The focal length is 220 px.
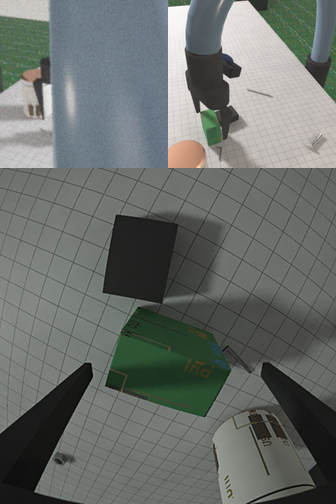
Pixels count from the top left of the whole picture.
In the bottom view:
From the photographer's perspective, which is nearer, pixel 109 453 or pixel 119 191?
pixel 119 191

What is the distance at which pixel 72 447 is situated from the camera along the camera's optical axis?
0.718 ft

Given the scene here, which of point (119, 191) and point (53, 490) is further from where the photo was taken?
point (53, 490)

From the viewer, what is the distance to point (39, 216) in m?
0.140

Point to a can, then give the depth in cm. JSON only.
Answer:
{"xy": [257, 459], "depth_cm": 13.7}

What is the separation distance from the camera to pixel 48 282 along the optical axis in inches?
6.24

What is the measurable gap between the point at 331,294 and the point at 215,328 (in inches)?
4.39

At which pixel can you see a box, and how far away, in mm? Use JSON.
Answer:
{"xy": [168, 363], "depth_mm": 111}

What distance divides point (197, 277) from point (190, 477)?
0.743 feet

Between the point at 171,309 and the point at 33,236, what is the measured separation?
0.129 m

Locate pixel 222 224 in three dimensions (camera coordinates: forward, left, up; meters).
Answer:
(0.143, -0.039, 0.080)

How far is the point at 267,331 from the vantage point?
169 millimetres

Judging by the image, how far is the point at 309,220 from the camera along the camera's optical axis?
138mm

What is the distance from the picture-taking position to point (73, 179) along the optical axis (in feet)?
0.430

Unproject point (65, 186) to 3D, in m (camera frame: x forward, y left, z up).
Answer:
(0.133, 0.080, 0.116)

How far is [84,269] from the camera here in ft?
0.510

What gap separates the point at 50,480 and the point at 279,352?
345mm

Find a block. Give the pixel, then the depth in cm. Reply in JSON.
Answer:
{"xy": [139, 258], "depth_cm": 13.2}

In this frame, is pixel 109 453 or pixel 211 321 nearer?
pixel 211 321

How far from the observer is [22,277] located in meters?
0.157

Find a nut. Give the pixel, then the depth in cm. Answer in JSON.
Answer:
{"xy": [60, 456], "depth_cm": 21.8}

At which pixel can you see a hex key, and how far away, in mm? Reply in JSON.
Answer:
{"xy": [236, 358], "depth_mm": 174}
